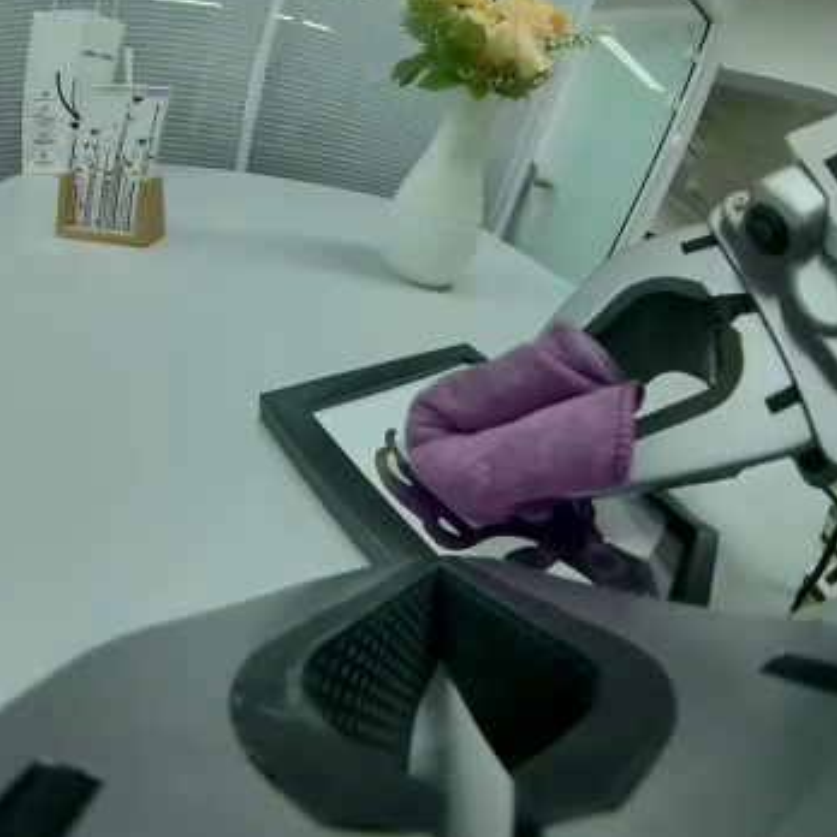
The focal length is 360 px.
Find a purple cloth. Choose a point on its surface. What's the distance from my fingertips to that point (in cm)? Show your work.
Where the fingertips would meet: pixel (463, 540), depth: about 11.0 cm
Purple cloth: pixel (530, 429), depth: about 11.9 cm
Ahead = object depth - fingertip depth = 11.9 - 11.0 = 0.9 cm
Right of the fingertips: about 2.3 cm
Down from the fingertips: about -3.5 cm
Straight-line distance = sqrt(ahead^2 + right^2 + down^2) = sqrt(0.9^2 + 2.3^2 + (-3.5)^2) = 4.3 cm
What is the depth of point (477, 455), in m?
0.124
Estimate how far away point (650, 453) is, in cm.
11.2
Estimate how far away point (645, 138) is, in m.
1.712
